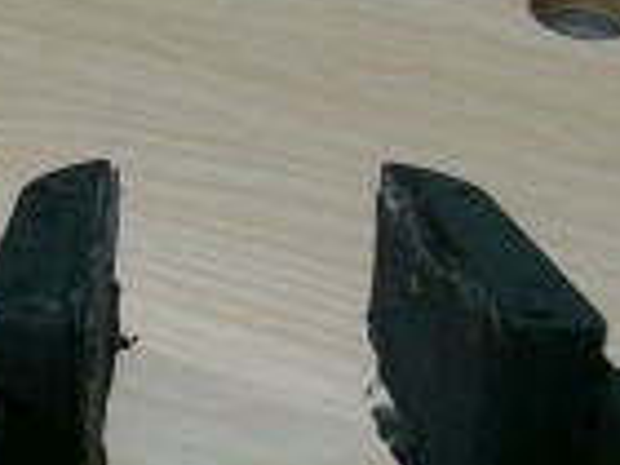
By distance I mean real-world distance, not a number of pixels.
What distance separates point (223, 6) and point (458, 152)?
14.0 cm

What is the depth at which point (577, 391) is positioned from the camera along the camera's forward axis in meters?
0.077

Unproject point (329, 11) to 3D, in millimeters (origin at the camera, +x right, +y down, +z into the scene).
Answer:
(8, -103, 450)

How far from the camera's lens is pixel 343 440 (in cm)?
29.4

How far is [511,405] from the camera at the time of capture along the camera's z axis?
0.253 ft

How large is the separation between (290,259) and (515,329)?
267mm

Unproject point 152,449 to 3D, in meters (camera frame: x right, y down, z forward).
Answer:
(-0.048, 0.065, 0.288)

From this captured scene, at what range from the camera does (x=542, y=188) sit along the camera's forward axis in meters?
0.370

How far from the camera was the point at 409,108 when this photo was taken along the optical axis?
0.401 metres

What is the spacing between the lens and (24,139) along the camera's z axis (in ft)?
1.257

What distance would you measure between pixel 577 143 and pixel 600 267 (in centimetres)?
6.3

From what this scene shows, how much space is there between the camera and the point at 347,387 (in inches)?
12.06

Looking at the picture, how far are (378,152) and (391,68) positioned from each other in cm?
5.5

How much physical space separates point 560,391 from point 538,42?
378mm

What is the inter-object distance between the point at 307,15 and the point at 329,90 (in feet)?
0.185

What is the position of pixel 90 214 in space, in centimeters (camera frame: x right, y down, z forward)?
(-2.1, -0.2, 9.1)

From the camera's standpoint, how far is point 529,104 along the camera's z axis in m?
0.404

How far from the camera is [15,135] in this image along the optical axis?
1.261 feet
